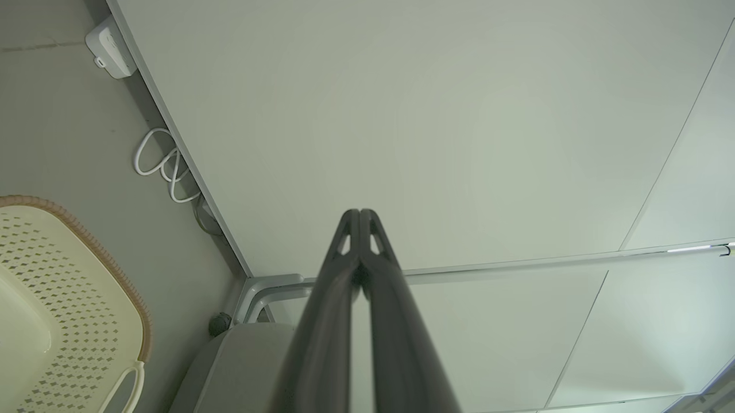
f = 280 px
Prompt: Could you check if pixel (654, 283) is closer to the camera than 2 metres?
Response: Yes

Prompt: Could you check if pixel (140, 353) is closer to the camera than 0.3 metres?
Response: No

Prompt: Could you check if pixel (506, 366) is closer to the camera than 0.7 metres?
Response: No

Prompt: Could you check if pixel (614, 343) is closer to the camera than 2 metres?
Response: Yes

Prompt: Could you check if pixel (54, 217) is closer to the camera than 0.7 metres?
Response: Yes

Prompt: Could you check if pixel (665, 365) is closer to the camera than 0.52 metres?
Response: No

